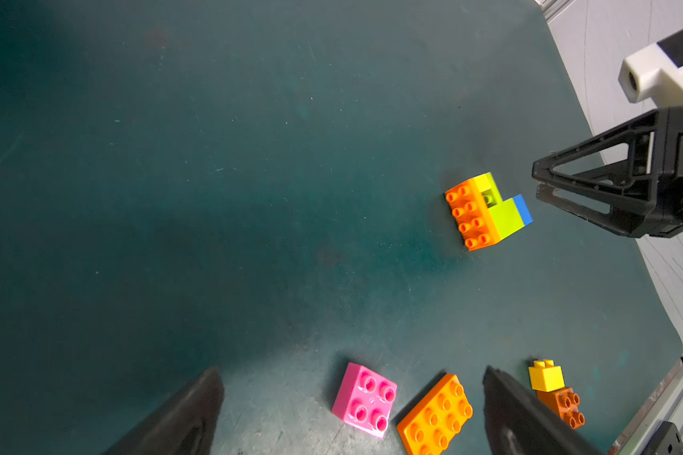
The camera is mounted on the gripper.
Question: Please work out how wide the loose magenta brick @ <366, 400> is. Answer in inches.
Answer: 1.4 inches

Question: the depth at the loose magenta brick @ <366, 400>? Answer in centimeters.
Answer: 17.0 centimeters

